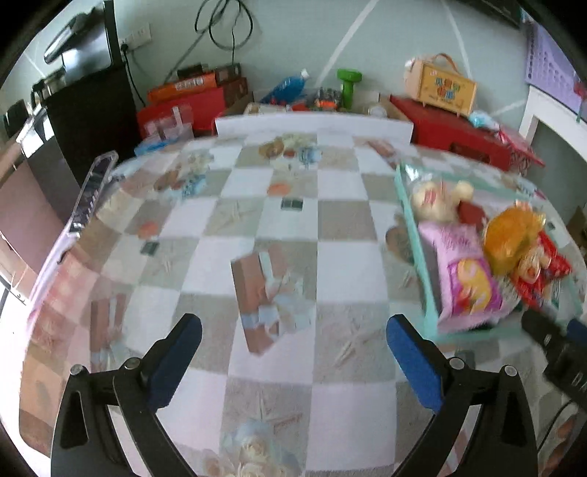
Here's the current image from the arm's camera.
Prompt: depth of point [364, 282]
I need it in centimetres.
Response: 18.6

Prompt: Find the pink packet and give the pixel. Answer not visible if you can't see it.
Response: [464, 272]

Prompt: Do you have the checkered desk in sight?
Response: Yes.

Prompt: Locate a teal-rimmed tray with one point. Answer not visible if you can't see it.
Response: [415, 235]

